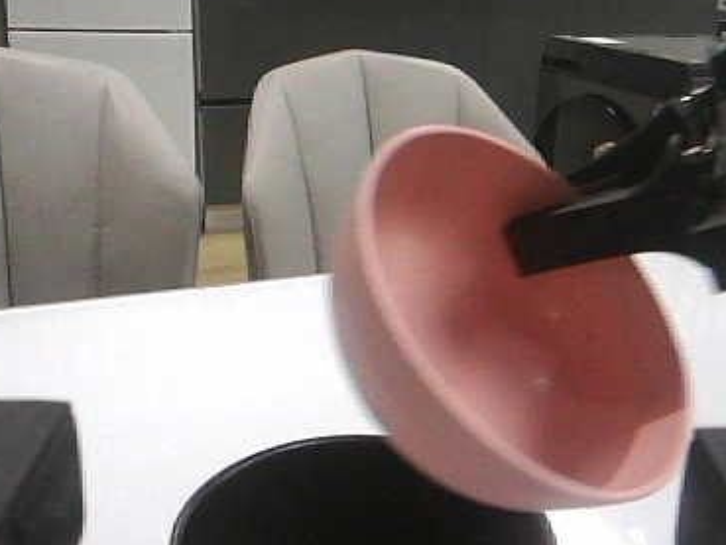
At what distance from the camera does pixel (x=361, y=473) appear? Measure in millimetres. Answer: 507 millimetres.
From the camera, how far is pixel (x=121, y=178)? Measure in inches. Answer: 51 inches.
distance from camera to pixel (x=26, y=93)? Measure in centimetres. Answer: 131 centimetres.
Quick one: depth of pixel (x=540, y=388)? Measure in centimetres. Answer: 34 centimetres.
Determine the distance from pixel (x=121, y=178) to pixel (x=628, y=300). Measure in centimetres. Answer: 105 centimetres.
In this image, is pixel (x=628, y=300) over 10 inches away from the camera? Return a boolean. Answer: True
